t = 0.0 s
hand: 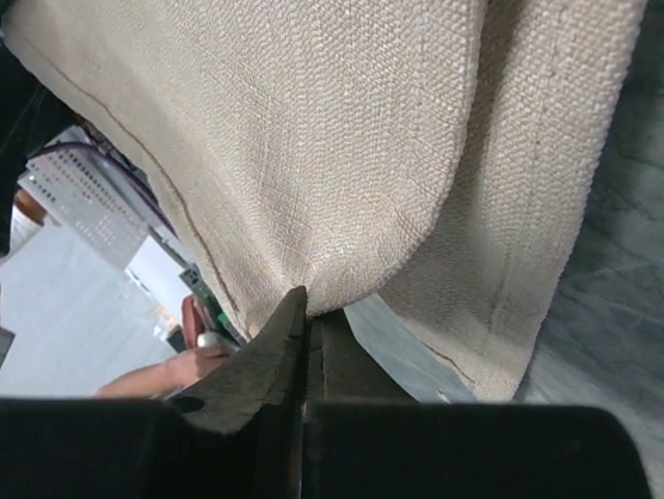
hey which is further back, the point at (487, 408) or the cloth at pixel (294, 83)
The cloth at pixel (294, 83).

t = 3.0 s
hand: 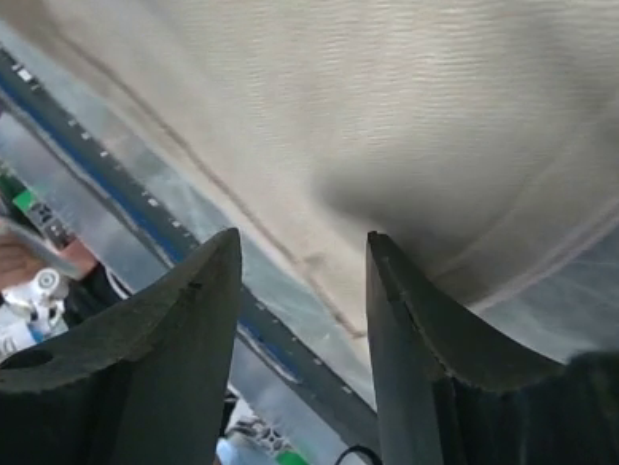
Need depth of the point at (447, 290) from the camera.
15.4 cm.

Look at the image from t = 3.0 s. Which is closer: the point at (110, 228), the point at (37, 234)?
The point at (110, 228).

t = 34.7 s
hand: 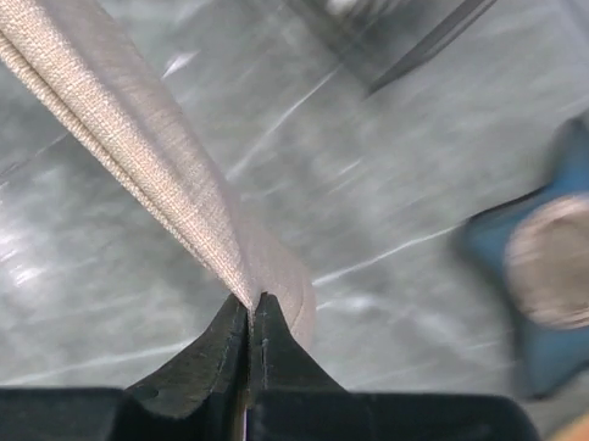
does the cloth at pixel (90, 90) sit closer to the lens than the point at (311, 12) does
Yep.

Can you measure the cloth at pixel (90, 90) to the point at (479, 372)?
37.2 cm.

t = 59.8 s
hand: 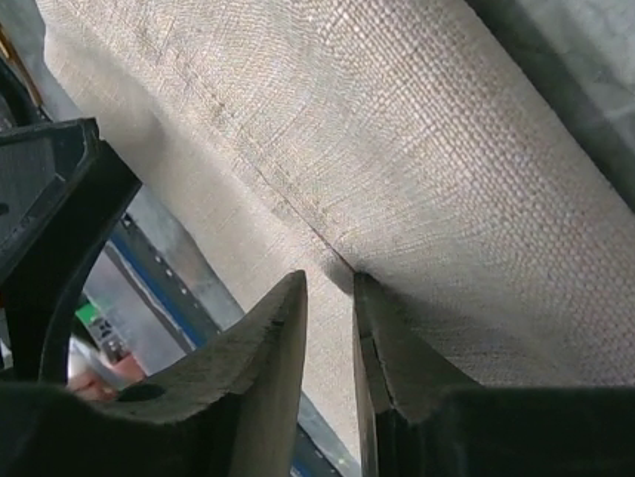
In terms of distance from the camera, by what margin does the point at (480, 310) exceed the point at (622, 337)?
2.5 cm.

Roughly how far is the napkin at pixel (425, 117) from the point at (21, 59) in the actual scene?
32.1 cm.

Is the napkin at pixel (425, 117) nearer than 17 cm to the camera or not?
Yep.

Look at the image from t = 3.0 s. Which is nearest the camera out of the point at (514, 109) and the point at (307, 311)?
The point at (514, 109).

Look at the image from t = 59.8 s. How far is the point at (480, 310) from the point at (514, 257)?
2.2 cm.

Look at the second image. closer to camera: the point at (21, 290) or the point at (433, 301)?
The point at (433, 301).

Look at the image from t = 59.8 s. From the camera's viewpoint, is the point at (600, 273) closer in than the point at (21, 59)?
Yep.

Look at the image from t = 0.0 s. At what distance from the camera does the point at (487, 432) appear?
3.3 cm.

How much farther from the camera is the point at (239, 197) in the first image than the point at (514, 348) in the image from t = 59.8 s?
7.4 cm.

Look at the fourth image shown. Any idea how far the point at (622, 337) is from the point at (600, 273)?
1.0 cm.

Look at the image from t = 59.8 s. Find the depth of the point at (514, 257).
8.8 cm.

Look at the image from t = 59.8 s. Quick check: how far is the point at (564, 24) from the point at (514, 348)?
6.1 cm.

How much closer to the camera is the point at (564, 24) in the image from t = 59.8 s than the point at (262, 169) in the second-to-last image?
29.9 cm.

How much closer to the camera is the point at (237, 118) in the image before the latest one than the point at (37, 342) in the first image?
242.3 cm.

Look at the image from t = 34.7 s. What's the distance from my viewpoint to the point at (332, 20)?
39.5 cm.

